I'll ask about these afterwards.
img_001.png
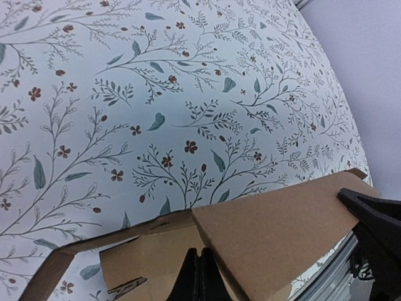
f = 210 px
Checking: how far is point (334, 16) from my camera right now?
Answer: 51.9 centimeters.
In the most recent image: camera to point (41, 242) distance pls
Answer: The camera is 15.7 centimeters from point (41, 242).
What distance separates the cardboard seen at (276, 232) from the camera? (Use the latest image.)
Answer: Close to 8.9 centimeters.
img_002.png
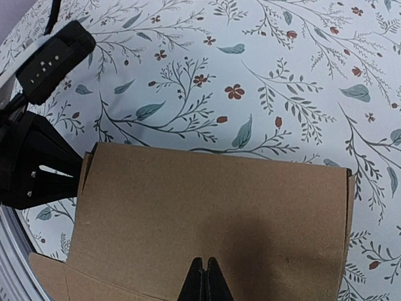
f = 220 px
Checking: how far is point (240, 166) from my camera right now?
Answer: Point (240, 166) sits about 13.2 centimeters away.
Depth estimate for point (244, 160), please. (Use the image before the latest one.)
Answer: 28.7 centimeters, roughly.
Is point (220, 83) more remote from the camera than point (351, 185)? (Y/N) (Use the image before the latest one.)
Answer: Y
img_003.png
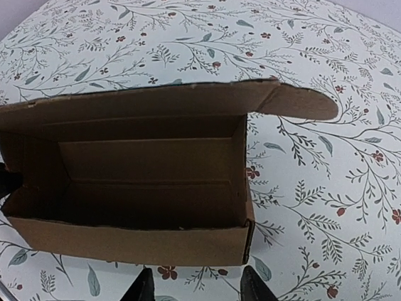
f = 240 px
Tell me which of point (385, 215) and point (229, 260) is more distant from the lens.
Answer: I'd go with point (385, 215).
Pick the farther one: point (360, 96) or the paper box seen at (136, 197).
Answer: I'd go with point (360, 96).
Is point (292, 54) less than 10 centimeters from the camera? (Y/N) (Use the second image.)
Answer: N
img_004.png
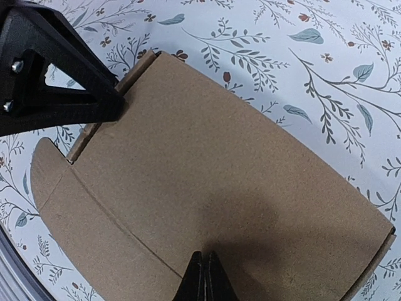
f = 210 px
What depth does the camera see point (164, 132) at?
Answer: 11.1 centimeters from the camera.
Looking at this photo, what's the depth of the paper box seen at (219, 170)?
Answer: About 10.2 centimeters from the camera.
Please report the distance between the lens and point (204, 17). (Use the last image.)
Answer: 18.1 centimeters.
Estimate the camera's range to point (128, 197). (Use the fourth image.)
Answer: Close to 10.7 centimeters.
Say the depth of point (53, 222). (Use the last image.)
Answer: About 11.3 centimeters.
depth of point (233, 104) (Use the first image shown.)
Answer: Looks like 30.5 centimeters.
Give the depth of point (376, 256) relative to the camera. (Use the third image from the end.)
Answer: Somewhere near 13.8 centimeters.
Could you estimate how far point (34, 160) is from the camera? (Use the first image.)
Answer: Maybe 17.4 centimeters.
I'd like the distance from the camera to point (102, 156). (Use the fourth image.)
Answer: I'd say 11.4 centimeters.
